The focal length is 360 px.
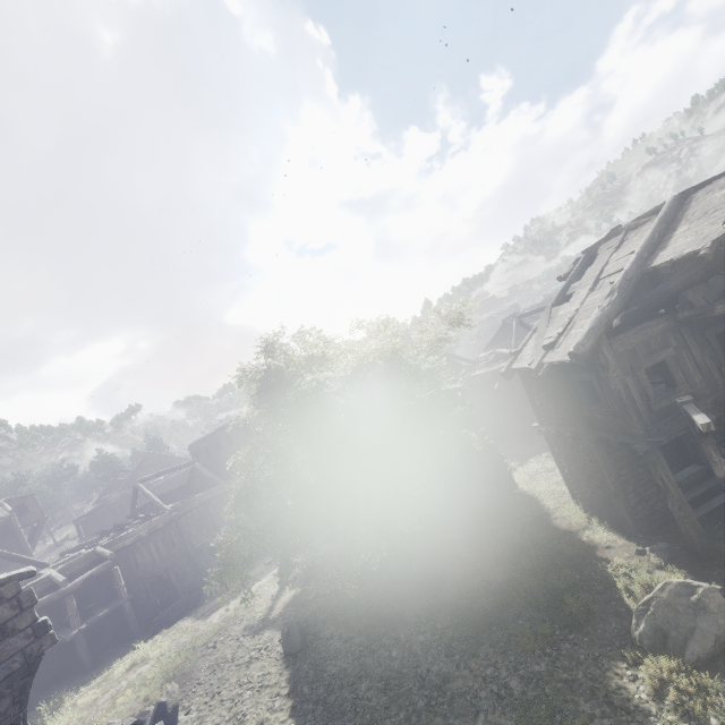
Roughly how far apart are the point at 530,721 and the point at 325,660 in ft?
22.8

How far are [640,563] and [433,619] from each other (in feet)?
21.6

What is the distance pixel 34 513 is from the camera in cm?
3488

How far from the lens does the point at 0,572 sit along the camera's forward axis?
30328mm

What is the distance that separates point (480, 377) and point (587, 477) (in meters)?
17.7

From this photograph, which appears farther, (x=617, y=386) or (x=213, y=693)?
(x=213, y=693)

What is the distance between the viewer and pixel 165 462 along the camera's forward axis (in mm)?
44938

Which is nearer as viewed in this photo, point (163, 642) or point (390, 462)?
point (390, 462)

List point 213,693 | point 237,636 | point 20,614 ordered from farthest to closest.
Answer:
point 237,636
point 213,693
point 20,614

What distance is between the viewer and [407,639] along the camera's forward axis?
11.8 m

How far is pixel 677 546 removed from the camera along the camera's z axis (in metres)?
10.9

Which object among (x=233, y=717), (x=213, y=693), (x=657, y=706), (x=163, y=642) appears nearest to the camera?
(x=657, y=706)

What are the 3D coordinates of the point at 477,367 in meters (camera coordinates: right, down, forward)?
(11.05, 0.49, 34.84)

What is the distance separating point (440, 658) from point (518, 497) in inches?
396

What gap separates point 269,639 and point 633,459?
1568cm

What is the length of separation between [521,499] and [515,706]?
1124cm

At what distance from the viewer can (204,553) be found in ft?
88.3

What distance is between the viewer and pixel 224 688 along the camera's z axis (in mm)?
12875

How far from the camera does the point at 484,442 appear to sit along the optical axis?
20234 millimetres

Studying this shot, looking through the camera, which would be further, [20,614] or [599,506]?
[599,506]

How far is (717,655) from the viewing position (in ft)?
25.2

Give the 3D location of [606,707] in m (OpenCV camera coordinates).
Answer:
(5.13, 7.26, 7.62)

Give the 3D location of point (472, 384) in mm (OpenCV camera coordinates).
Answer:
(9607, 1921, 31531)
